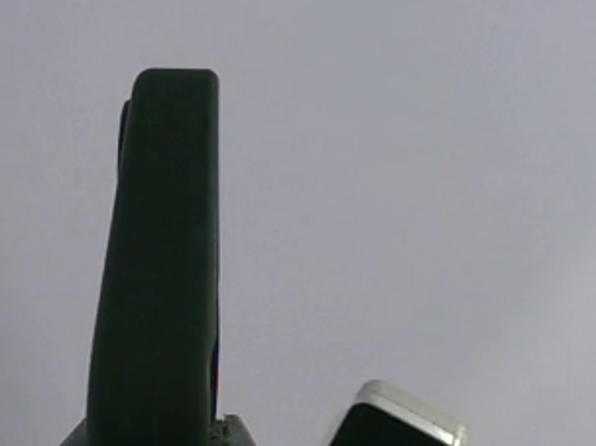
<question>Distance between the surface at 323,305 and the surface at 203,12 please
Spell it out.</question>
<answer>thirty-two centimetres</answer>
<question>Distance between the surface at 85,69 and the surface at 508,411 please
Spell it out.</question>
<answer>fifty-three centimetres</answer>
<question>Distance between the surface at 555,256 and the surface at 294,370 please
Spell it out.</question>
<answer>twenty-seven centimetres</answer>
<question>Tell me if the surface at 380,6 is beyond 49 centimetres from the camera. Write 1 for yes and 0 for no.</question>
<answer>1</answer>
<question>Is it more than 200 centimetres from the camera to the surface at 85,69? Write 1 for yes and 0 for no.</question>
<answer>0</answer>
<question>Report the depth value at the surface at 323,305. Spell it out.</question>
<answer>eighty-two centimetres</answer>
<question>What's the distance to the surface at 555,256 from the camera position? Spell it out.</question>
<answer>eighty-four centimetres</answer>
